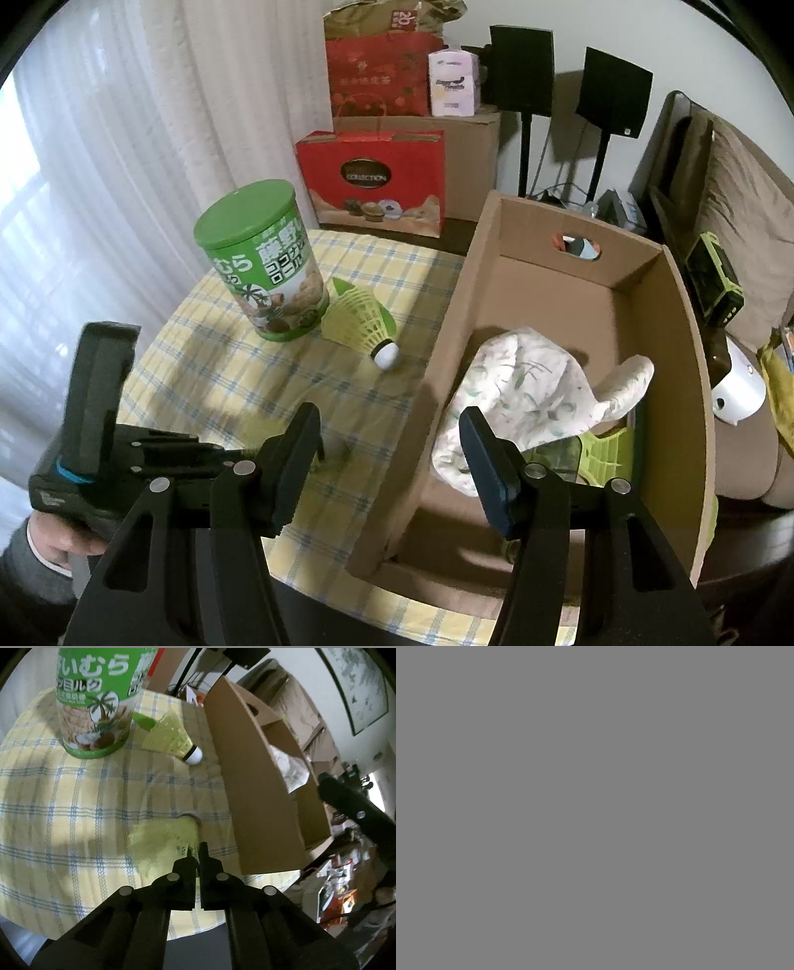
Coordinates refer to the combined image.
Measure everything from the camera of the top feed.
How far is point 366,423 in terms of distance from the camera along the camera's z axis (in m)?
0.25

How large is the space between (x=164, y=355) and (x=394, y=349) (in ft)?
0.93

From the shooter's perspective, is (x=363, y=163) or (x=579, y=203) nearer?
(x=363, y=163)

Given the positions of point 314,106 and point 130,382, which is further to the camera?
point 314,106

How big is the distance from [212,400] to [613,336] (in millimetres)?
420

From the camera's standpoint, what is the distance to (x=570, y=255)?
0.29m

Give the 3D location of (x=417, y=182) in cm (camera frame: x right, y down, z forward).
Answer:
(5.5, -28.4, 53.1)

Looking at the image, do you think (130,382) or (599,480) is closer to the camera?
(599,480)

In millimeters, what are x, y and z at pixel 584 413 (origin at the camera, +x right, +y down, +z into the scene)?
(114, 47, 146)

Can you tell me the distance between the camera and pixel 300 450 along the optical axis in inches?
3.44

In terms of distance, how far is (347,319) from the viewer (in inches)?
10.43

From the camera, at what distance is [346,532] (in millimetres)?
195

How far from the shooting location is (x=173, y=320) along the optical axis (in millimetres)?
337

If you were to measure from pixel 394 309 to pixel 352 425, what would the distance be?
0.12 metres

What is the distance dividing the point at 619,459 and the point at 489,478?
0.681 feet

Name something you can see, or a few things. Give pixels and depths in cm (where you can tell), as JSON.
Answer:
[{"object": "box", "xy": [689, 398]}, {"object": "tabletop", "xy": [209, 358], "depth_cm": 29.8}]

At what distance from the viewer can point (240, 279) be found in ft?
0.73

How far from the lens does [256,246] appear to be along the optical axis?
203 mm
